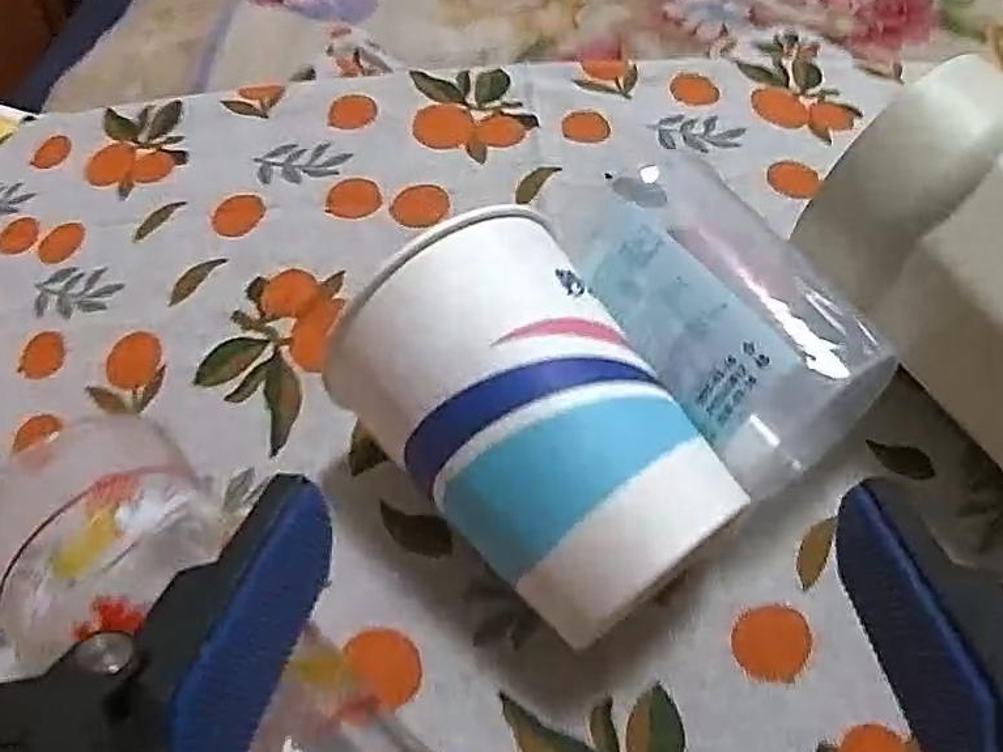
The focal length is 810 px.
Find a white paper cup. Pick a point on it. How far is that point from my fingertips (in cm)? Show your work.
Where the fingertips would meet: at (587, 484), depth ≈ 13.1 cm
White paper cup: at (480, 358), depth ≈ 15.9 cm
Ahead = object depth - fingertip depth = 15.9 - 13.1 = 2.8 cm
Right of the fingertips ≈ -2.1 cm
Down from the fingertips ≈ -1.8 cm
Distance = sqrt(ahead^2 + right^2 + down^2) = sqrt(2.8^2 + (-2.1)^2 + (-1.8)^2) = 3.9 cm
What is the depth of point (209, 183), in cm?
27.3
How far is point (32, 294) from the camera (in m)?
0.234
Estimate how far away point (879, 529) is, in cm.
9.7
